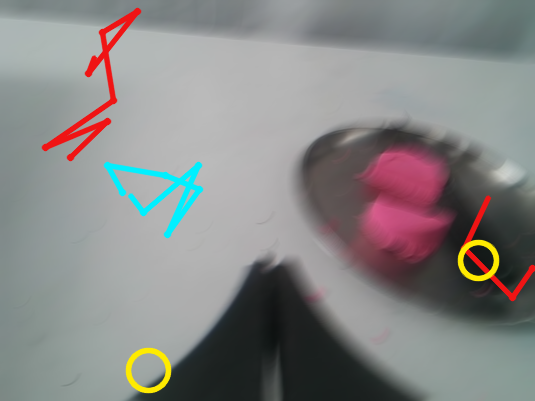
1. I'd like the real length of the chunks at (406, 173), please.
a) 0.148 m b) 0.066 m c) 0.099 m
b
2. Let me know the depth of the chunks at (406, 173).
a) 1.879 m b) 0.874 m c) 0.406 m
c
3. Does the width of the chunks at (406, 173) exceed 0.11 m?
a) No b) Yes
a
